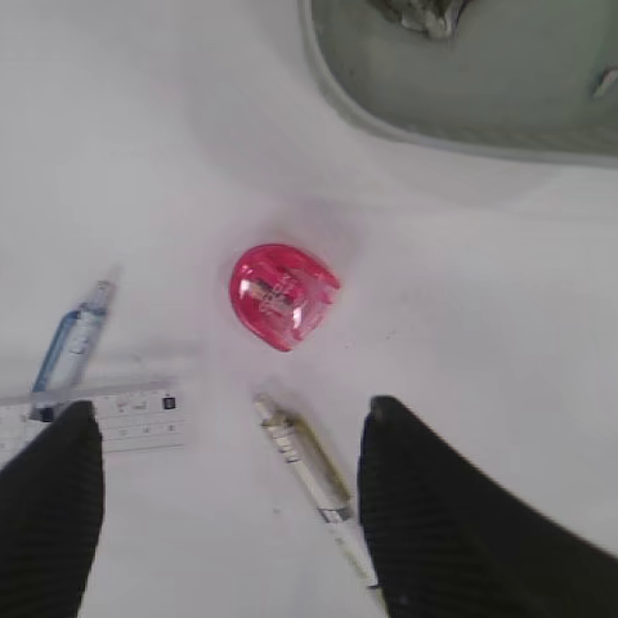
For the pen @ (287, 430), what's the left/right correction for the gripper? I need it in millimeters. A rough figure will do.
right by 27 mm
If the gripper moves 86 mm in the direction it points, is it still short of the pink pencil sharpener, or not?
yes
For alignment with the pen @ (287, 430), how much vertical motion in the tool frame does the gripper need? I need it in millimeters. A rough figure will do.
down by 90 mm
